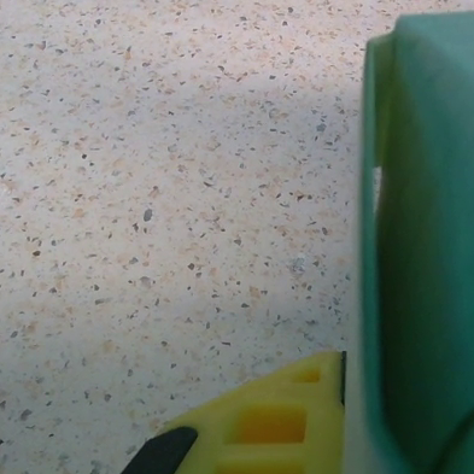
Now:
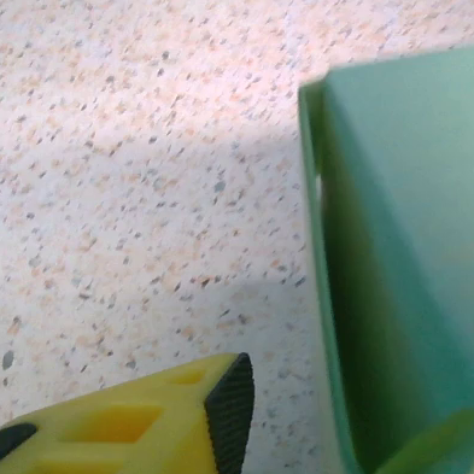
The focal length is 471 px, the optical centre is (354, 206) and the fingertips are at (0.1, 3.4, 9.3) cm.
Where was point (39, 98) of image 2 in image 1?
[184, 19]
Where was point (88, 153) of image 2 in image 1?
[220, 75]
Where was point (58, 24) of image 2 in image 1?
out of view
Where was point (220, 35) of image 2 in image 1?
[338, 3]
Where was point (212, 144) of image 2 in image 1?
[320, 92]
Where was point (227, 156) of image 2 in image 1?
[330, 105]
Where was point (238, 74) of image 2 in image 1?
[348, 40]
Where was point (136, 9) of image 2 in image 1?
out of view
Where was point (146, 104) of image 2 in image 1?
[270, 46]
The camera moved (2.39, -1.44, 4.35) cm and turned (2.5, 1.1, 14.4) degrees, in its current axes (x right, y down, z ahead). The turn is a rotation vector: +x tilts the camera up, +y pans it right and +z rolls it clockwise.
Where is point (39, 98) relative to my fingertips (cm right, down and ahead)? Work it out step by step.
Same point in image 1: (184, 19)
Lens distortion: small
Without the rotation = (184, 19) rotated by (-2.5, -1.1, -14.4) degrees = (138, 89)
Shift in x = 138 - 39 = 99 px
Pixels from centre = 138 - 354 = -216 px
Depth = (focal length × move right - pixels from centre × move ahead) / shift = (471 × 2.39 - (-216) × 4.35) / 99 = (1125.69 - (-939.6)) / 99 = 2065.29 / 99 = 20.9 cm
Right of the camera ≈ -14.2 cm
Down from the camera ≈ -4.9 cm
Offset = (right, down, depth) - fingertips = (-14.2, -4.9, 20.9) - (0.1, 3.4, 9.3) = (-14.3, -8.3, 11.6) cm
Between the fingers? no
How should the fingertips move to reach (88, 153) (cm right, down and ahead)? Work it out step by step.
Same point in image 1: (220, 75)
Lens distortion: small
Without the rotation = (220, 75) rotated by (-2.5, -1.1, -14.4) degrees = (186, 134)
Shift in x = 186 - 88 = 98 px
Pixels from centre = 186 - 354 = -168 px
Depth = (focal length × move right - pixels from centre × move ahead) / shift = (471 × 2.39 - (-168) × 4.35) / 98 = (1125.69 - (-730.8)) / 98 = 1856.49 / 98 = 18.9 cm
Right of the camera = (x - centre x) × depth / focal length = (88 - 354) × 18.9 / 471 = -10.7 cm
Down from the camera = (y - centre y) × depth / focal length = (153 - 206) × 18.9 / 471 = -2.1 cm
Offset = (right, down, depth) - fingertips = (-10.7, -2.1, 18.9) - (0.1, 3.4, 9.3) = (-10.8, -5.5, 9.6) cm
Between the fingers? no
